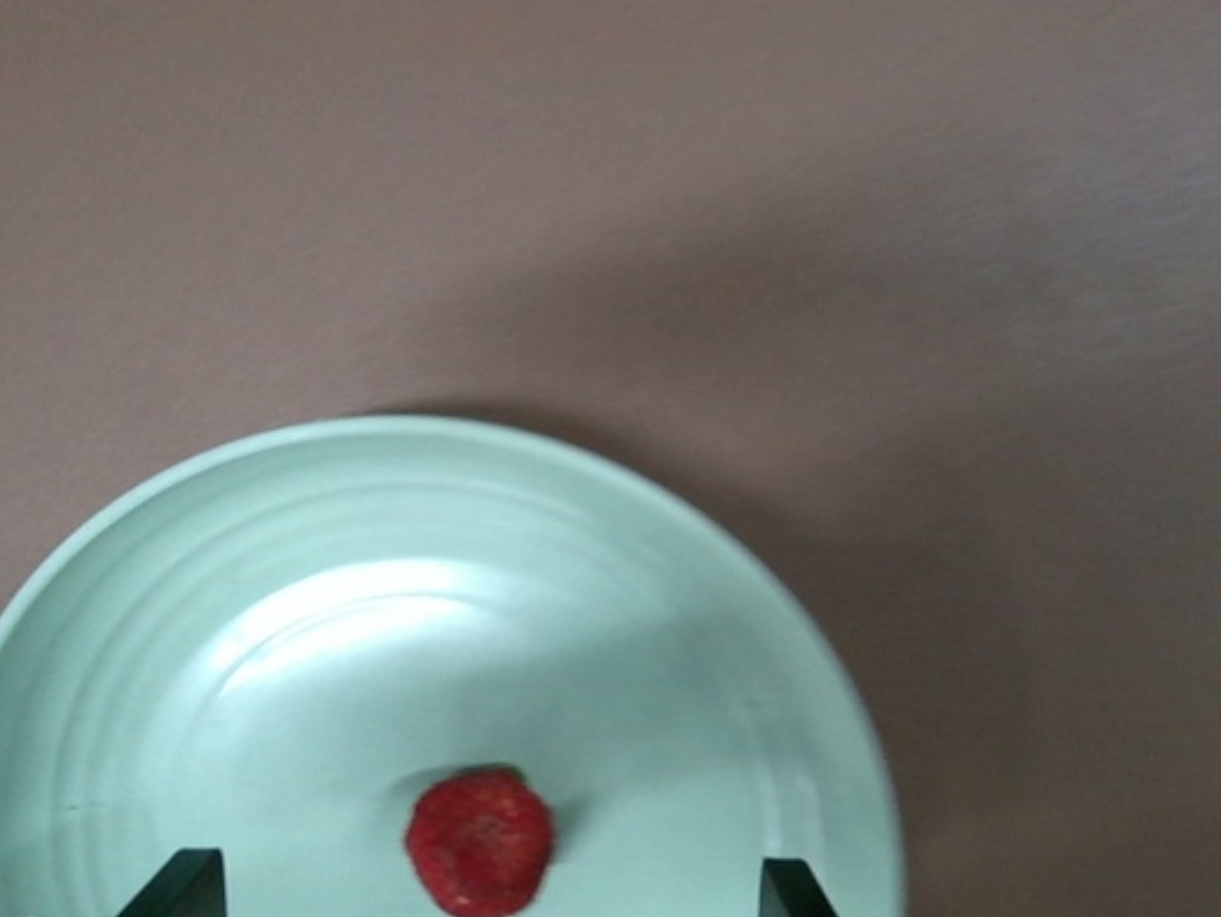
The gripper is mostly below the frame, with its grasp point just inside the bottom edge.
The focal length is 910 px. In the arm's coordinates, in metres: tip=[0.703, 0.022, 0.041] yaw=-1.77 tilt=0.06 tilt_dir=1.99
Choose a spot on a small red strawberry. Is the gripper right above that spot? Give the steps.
Small red strawberry: pixel (480, 838)
Going straight down, the gripper lands at: (504, 870)
Gap right in the image ≈ -0.004 m
Gap up in the image ≈ 0.006 m
Image right, in the arm's axes = (cos(yaw), sin(yaw)) = (cos(-1.77), sin(-1.77)) = (-0.198, -0.980)
Image up, in the arm's axes = (-sin(yaw), cos(yaw)) = (0.980, -0.198)
Move = gap right × image right + gap up × image up = -0.004 × (-0.198, -0.980) + 0.006 × (0.980, -0.198) = (0.007, 0.003) m
Target = tip + move = (0.703, 0.022) + (0.007, 0.003) = (0.710, 0.025) m
Length of the move = √(0.007² + 0.003²) = 0.008 m
Lined up (within 0.02 m)? 0.008 < 0.02, so yes
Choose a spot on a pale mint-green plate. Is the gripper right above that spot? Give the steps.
Pale mint-green plate: pixel (323, 616)
Going straight down, the gripper lands at: (504, 870)
Gap right in the image ≈ -0.040 m
Gap up in the image ≈ 0.048 m
Image right, in the arm's axes = (cos(yaw), sin(yaw)) = (cos(-1.77), sin(-1.77)) = (-0.198, -0.980)
Image up, in the arm's axes = (-sin(yaw), cos(yaw)) = (0.980, -0.198)
Move = gap right × image right + gap up × image up = -0.040 × (-0.198, -0.980) + 0.048 × (0.980, -0.198) = (0.055, 0.030) m
Target = tip + move = (0.703, 0.022) + (0.055, 0.030) = (0.758, 0.052) m
Length of the move = √(0.055² + 0.030²) = 0.063 m
Lined up (within 0.02 m)? 0.063 ≥ 0.02, so no
